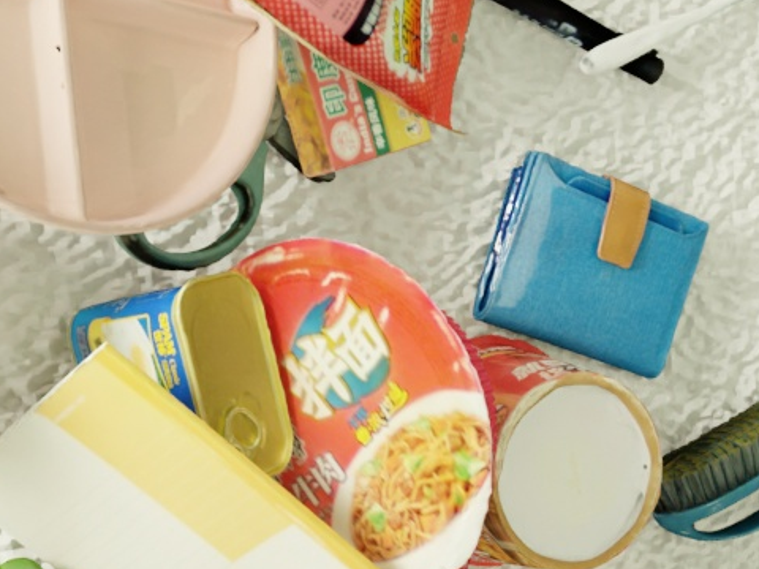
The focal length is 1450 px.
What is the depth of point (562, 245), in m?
0.85
